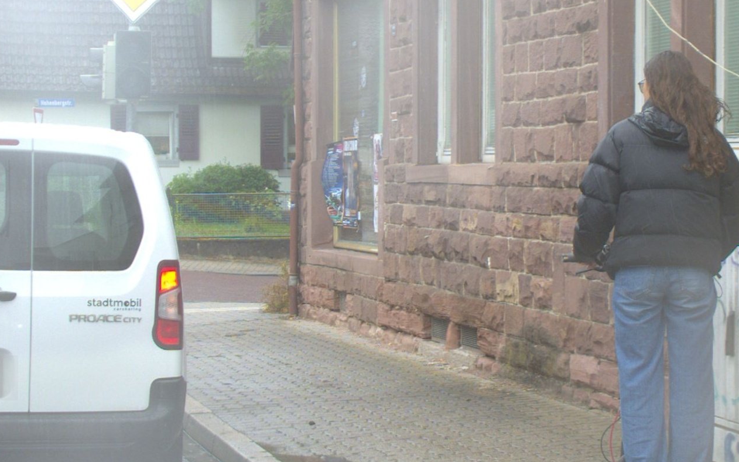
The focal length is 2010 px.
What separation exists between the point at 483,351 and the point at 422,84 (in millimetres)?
2478

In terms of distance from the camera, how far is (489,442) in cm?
1092

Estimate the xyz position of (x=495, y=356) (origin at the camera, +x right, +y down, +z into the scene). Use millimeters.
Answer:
(880, 875, 14119)

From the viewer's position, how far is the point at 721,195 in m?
7.00

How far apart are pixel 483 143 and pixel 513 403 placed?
8.91 ft

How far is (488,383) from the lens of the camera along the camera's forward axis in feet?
44.6

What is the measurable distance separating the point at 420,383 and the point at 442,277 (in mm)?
1736

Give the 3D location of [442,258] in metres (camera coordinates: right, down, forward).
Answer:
(0.56, 0.21, 15.30)

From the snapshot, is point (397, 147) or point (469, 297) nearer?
point (469, 297)

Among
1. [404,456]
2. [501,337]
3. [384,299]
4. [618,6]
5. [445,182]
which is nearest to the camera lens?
[404,456]

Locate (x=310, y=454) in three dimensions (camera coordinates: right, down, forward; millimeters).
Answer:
(-316, 1191, 10776)

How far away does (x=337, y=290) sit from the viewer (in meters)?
18.9

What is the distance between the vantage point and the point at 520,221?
13434 millimetres

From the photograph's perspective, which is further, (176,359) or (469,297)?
(469,297)

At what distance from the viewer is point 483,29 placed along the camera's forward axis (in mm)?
14638

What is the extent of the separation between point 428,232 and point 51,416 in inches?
281

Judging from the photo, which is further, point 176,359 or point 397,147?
point 397,147

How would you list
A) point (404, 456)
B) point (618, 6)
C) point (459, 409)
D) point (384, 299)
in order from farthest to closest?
point (384, 299)
point (459, 409)
point (618, 6)
point (404, 456)

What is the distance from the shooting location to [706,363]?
7.11 metres

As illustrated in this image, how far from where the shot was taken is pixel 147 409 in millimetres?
9012

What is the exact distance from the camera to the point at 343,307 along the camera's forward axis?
18.8m

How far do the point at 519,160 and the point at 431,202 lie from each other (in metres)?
2.13

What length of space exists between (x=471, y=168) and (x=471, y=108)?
17.5 inches
